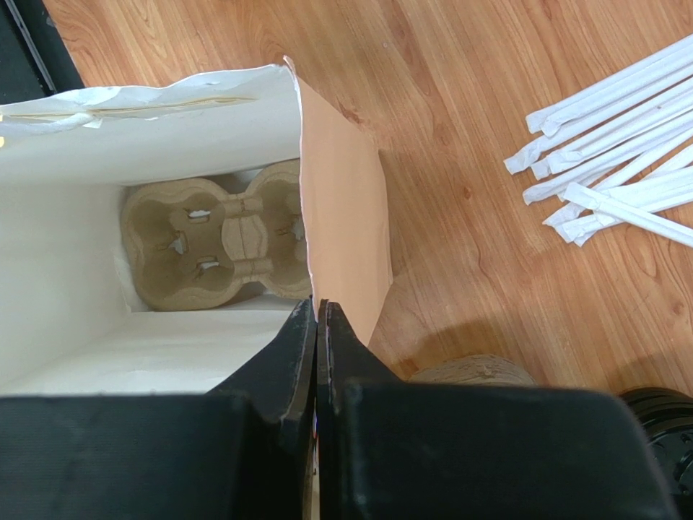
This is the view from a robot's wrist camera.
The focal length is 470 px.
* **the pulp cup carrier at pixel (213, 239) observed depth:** 38.5 cm.
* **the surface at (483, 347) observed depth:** 39.9 cm.
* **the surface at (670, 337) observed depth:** 37.8 cm.
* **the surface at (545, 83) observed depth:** 35.8 cm.
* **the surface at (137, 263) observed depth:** 37.2 cm.
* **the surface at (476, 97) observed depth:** 36.6 cm.
